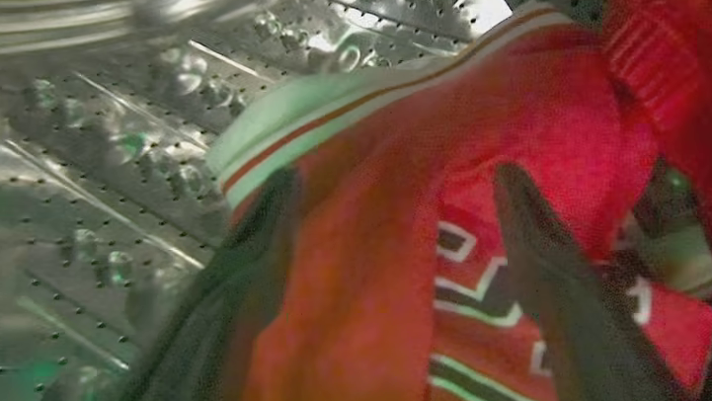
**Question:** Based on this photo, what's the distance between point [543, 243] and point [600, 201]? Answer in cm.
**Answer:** 5.8 cm

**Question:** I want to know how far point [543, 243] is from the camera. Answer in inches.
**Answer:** 3.2 in

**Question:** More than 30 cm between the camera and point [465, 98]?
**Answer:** No

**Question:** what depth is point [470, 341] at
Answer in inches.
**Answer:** 5.0 in

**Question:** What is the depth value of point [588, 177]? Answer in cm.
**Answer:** 12.5 cm

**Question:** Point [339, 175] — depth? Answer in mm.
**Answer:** 153 mm

